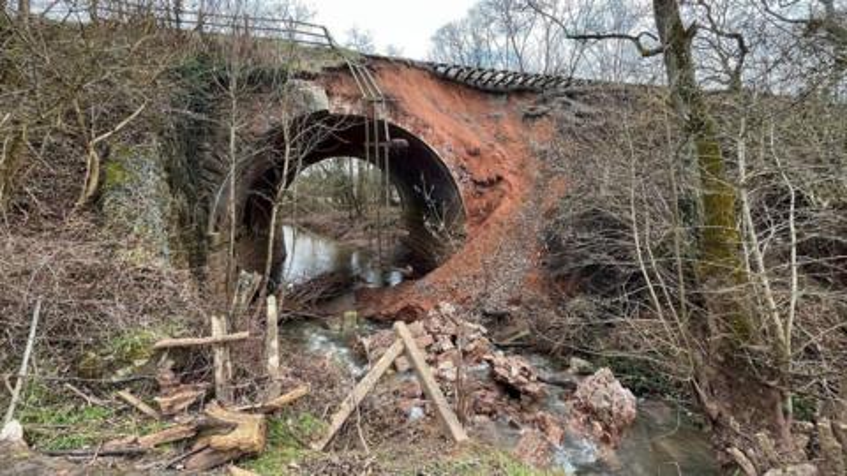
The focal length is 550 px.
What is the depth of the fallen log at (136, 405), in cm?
480.3
